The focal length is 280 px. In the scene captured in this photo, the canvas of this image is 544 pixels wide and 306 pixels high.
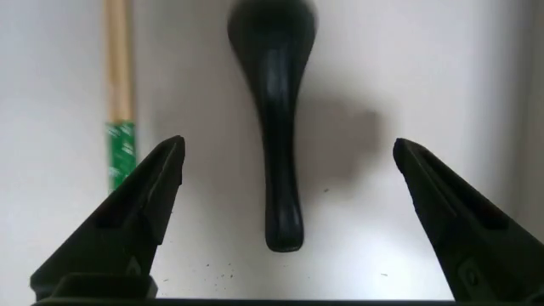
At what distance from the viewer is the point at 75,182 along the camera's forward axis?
16.9cm

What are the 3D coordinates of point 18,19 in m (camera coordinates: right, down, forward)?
(-0.141, -0.074, 0.154)

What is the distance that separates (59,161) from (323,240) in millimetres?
168

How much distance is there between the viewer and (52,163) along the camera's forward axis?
167mm

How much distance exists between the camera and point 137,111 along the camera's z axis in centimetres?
16.4

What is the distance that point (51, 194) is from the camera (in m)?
0.169

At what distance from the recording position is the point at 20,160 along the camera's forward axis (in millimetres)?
166

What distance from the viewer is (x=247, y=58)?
14.3 cm

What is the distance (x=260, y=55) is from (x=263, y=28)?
1.2 centimetres

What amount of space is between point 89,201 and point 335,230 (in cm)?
15.4

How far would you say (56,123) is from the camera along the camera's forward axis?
0.536ft

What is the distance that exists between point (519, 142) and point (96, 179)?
251 millimetres

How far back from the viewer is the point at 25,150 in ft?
0.544

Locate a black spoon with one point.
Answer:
(279, 119)

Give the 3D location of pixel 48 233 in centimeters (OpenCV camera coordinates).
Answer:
(-14.0, 5.1, 17.4)
